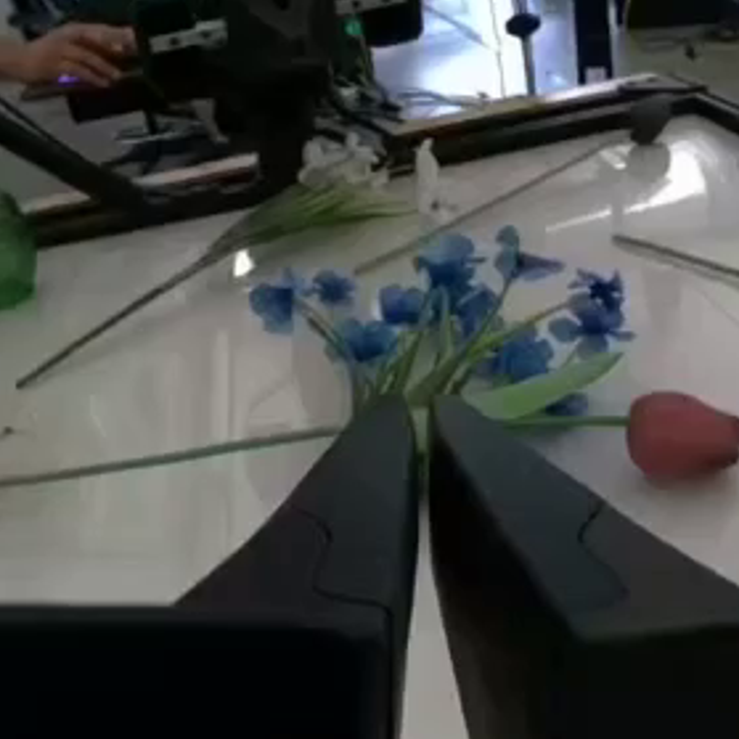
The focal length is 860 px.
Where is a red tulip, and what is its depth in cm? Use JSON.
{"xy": [689, 438], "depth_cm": 33.2}
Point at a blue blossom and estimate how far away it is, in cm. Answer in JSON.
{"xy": [329, 287], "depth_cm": 53.1}
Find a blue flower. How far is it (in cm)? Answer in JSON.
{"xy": [589, 327], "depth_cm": 41.1}
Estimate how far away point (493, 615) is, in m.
0.07
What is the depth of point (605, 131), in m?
0.77
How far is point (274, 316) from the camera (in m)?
0.43
